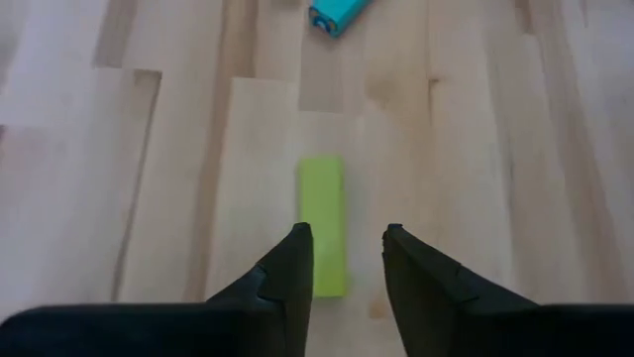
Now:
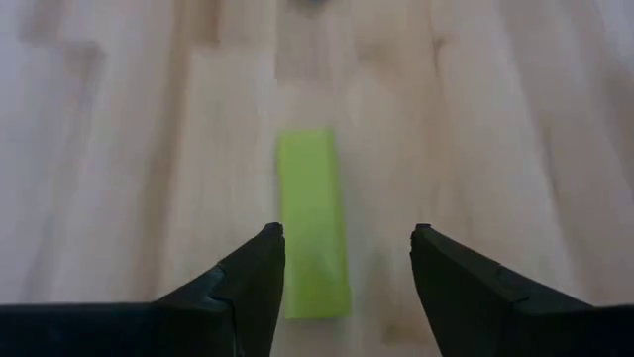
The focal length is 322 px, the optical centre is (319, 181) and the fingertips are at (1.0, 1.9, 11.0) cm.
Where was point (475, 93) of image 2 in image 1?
[459, 127]
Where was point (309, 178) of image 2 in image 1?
[323, 193]
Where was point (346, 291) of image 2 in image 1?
[343, 276]
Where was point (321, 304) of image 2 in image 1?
[324, 286]
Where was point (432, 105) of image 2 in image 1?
[423, 135]
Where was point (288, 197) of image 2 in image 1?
[306, 206]
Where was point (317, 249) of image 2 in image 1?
[325, 244]
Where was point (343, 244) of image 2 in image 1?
[345, 242]
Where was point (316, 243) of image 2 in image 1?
[324, 240]
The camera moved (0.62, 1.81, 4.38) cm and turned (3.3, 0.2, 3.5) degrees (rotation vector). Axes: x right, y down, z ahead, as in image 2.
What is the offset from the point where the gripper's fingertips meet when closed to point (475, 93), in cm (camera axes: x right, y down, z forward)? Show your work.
Same point in image 1: (459, 127)
Lens distortion: small
With the camera's turn undone = (459, 127) rotated by (-3.3, -0.2, -3.5) degrees = (454, 138)
Disparity in y = 138 - 93 = 45 px
Pixels from centre = 138 - 181 = -43 px
Depth = (focal length · move down - pixels from centre · move ahead) / disparity = (322 · 1.81 - (-43) · 4.38) / 45 = (582.82 - (-188.34)) / 45 = 771.16 / 45 = 17.1 cm
Right of the camera = (x - centre x) · depth / focal length = (475 - 319) · 17.1 / 322 = 8.3 cm
Down from the camera = (y - centre y) · depth / focal length = (93 - 181) · 17.1 / 322 = -4.7 cm
From the fingertips = (right, down, depth) - fingertips = (8.3, -4.7, 17.1) - (1.0, 1.9, 11.0) = (7.3, -6.6, 6.1) cm
Is that point where the fingertips would close? no
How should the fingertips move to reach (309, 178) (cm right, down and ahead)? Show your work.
Same point in image 1: (323, 193)
Lens distortion: small
With the camera's turn undone = (323, 193) rotated by (-3.3, -0.2, -3.5) degrees = (323, 211)
Disparity in y = 211 - 178 = 33 px
Pixels from centre = 211 - 181 = 30 px
Depth = (focal length · move down - pixels from centre · move ahead) / disparity = (322 · 1.81 - 30 · 4.38) / 33 = (582.82 - 131.4) / 33 = 451.42 / 33 = 13.7 cm
Right of the camera = (x - centre x) · depth / focal length = (309 - 319) · 13.7 / 322 = -0.4 cm
Down from the camera = (y - centre y) · depth / focal length = (178 - 181) · 13.7 / 322 = -0.1 cm
From the fingertips = (right, down, depth) - fingertips = (-0.4, -0.1, 13.7) - (1.0, 1.9, 11.0) = (-1.4, -2.0, 2.7) cm
Is that point where the fingertips would close? no
